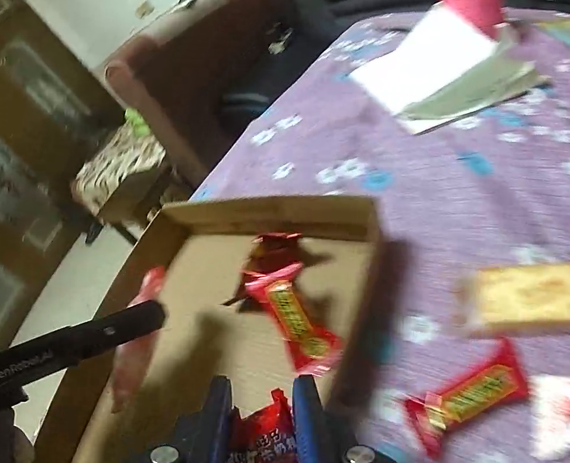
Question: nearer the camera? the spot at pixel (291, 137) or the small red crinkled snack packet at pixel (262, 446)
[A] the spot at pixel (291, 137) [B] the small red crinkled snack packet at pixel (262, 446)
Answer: B

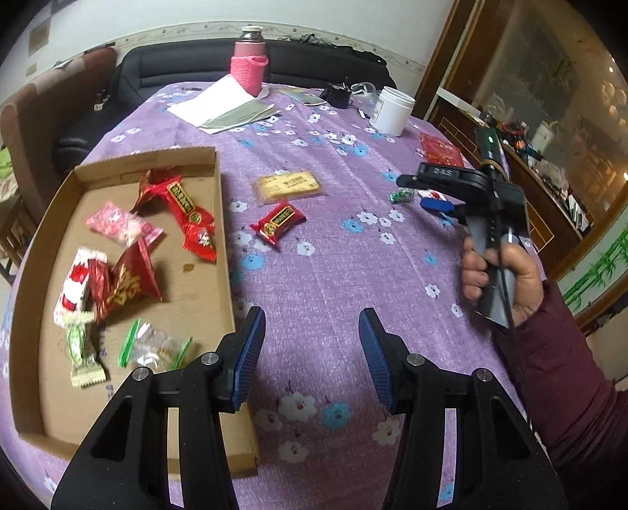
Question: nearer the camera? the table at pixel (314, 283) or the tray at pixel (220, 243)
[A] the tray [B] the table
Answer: A

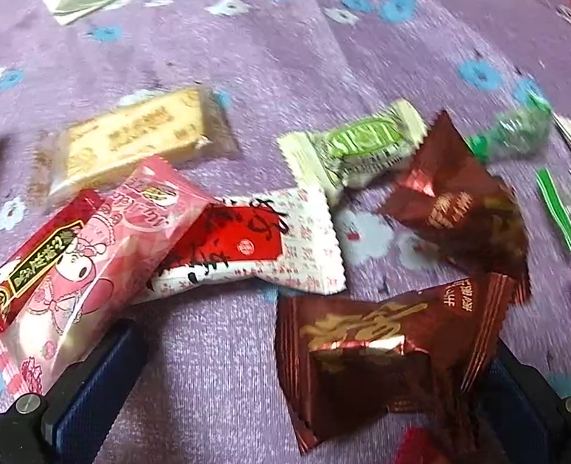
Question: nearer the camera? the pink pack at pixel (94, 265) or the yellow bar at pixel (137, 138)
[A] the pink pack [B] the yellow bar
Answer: A

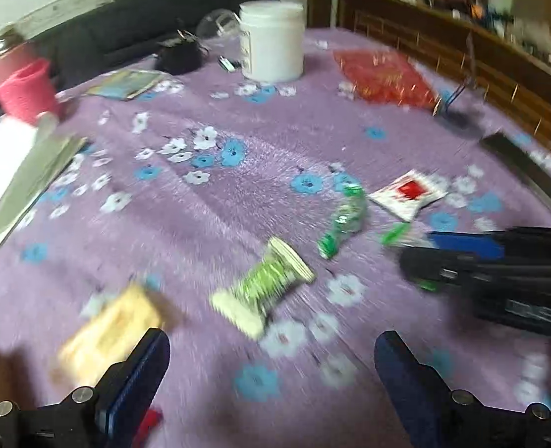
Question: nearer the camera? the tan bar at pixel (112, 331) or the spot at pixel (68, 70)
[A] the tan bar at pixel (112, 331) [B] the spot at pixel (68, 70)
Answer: A

